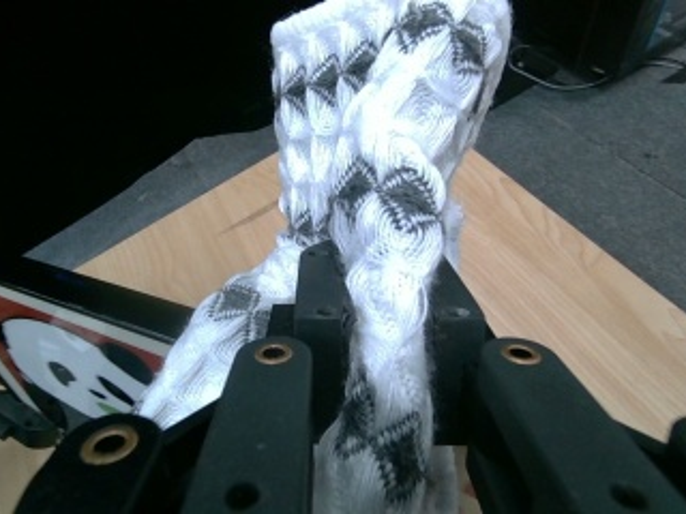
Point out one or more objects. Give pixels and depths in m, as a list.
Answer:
- cloth (382, 161): 0.088 m

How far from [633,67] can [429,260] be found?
1.672 metres

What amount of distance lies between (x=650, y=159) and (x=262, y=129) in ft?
3.620

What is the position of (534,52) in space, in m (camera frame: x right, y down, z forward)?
(0.624, -0.668, 1.527)

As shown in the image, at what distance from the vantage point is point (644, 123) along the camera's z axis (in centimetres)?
132.2

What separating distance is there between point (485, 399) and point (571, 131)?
148.8 cm

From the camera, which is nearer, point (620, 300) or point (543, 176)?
point (620, 300)

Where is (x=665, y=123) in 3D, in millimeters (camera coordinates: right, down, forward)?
(895, -372, 1307)

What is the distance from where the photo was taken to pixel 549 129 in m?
1.377

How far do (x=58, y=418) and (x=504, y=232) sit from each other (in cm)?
39.2

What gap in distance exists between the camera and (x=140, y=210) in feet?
4.502

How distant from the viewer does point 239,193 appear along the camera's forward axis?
550mm

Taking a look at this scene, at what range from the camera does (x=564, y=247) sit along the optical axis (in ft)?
1.430

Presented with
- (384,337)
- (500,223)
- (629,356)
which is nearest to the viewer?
(384,337)

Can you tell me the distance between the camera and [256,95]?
1350 millimetres

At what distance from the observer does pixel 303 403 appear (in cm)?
6.1

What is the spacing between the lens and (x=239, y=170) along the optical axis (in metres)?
1.398

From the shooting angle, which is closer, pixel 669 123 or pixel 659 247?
pixel 659 247
